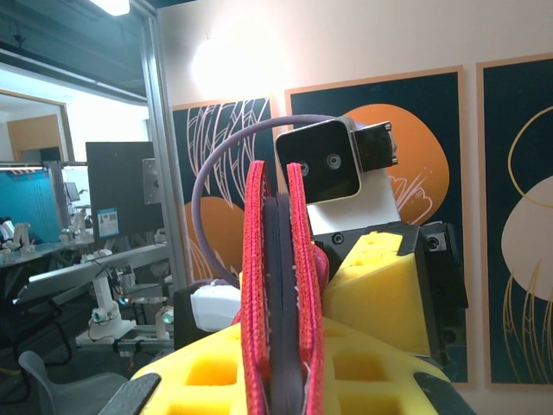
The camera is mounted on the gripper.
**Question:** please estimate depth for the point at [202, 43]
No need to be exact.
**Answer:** 27 inches

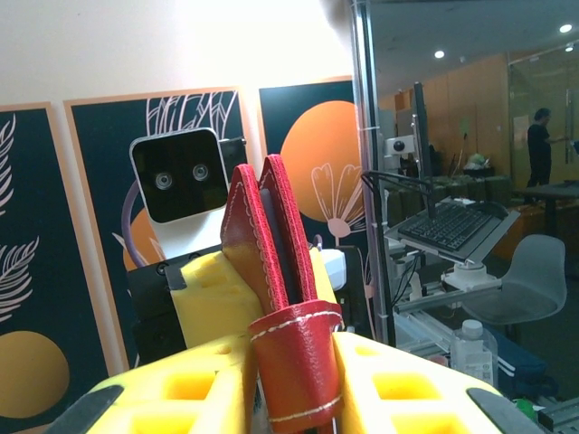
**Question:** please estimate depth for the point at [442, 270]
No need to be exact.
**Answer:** 55 inches

